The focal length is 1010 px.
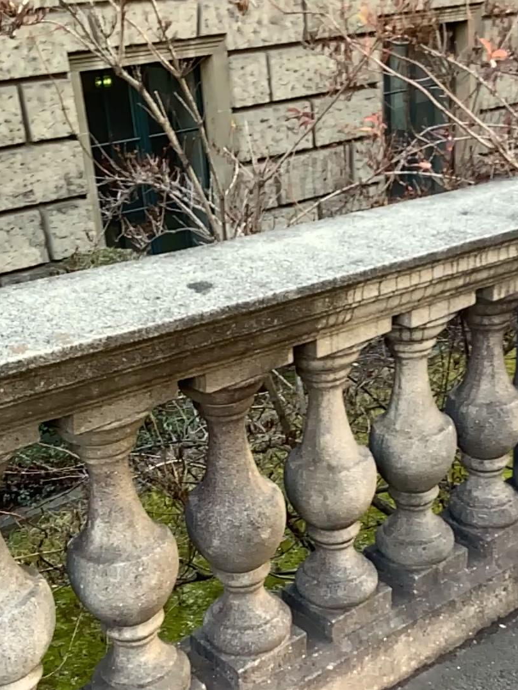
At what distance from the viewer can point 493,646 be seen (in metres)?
2.42

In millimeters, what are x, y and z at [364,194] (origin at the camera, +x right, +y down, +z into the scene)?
(296, -421, 2871)

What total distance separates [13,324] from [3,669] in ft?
1.94

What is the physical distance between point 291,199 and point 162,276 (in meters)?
1.23

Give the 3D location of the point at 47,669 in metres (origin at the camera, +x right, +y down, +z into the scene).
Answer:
(-0.38, 0.59, 1.82)

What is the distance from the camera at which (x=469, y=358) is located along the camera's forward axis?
93.5 inches

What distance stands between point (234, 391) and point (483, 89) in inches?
63.2

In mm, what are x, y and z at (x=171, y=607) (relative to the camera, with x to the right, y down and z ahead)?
(-217, 652, 2496)

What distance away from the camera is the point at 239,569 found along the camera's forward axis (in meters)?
1.99

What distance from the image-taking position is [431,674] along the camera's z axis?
91.9 inches

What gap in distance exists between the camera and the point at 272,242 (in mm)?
1914

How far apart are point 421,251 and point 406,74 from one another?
1.17 m

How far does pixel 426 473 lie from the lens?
89.8 inches

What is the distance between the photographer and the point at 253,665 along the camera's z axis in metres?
2.05

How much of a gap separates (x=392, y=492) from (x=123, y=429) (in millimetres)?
806

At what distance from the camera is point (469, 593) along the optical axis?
2.40 meters

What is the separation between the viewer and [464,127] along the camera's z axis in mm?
2930
